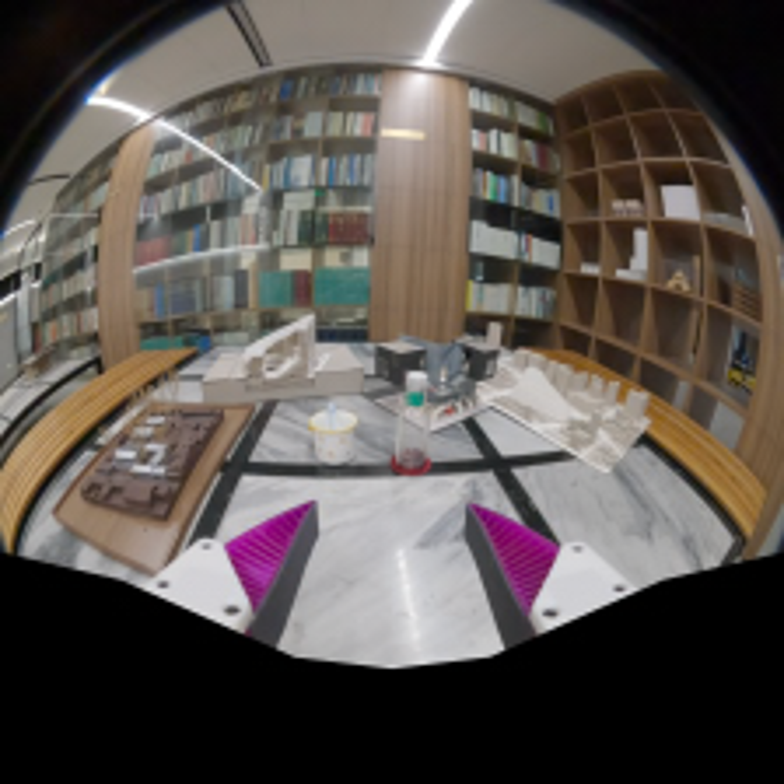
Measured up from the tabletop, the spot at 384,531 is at 0 mm.
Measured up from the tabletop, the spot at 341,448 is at 44 mm.
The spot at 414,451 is 56 mm above the tabletop.
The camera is 399 mm above the tabletop.
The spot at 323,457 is 18 mm above the tabletop.
